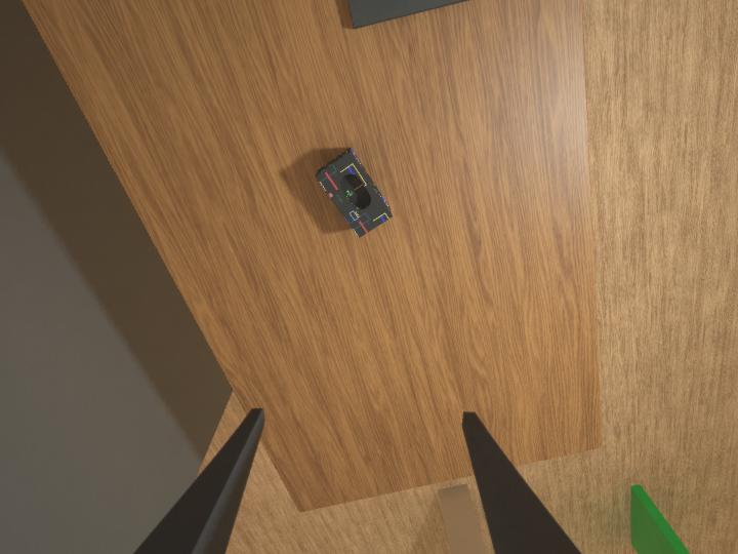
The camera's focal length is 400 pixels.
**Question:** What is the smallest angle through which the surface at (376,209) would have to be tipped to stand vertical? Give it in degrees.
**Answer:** Approximately 90 deg.

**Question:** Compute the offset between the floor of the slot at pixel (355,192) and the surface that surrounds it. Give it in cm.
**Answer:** Approximately 1.4 cm.

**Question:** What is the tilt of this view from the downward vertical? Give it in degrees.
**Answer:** Approximately 25 deg.

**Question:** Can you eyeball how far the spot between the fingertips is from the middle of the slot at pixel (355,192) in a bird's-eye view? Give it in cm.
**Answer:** Approximately 0.6 cm.

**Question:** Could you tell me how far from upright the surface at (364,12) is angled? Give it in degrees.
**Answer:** Approximately 90 deg.

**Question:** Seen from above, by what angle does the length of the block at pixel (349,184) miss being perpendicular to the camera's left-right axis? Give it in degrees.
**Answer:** Approximately 30 deg.

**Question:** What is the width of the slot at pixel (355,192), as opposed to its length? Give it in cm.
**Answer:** Approximately 2.2 cm.

